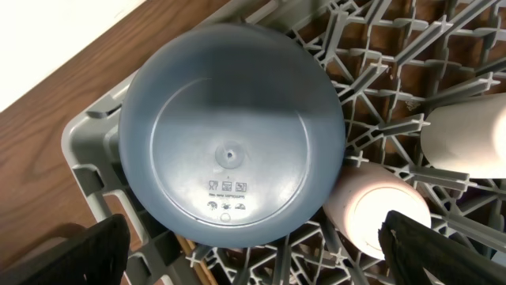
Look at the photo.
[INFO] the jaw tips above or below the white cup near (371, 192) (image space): below
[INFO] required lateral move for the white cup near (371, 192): right
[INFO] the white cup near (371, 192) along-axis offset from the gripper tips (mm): 76
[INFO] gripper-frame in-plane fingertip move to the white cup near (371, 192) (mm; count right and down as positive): [84, 36]
